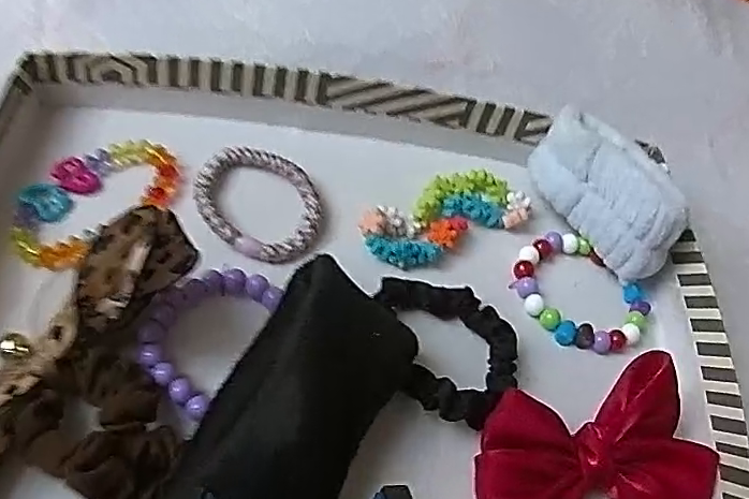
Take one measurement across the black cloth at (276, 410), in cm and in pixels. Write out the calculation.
Real size ≈ 4.8 cm
Edges: (222, 385), (356, 449)
Apparent size = √((356 − 222)² + (449 − 385)²) = 148 px
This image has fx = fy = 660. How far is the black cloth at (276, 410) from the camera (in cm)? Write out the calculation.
Depth = focal length × real size / apparent size = 660 × 4.8 / 148 = 21.4 cm
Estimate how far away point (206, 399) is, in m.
0.24
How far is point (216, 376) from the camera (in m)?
0.25
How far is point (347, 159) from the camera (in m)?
0.31
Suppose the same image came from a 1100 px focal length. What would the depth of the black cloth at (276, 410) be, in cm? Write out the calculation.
Depth = focal length × real size / apparent size = 1100 × 4.8 / 148 = 35.7 cm
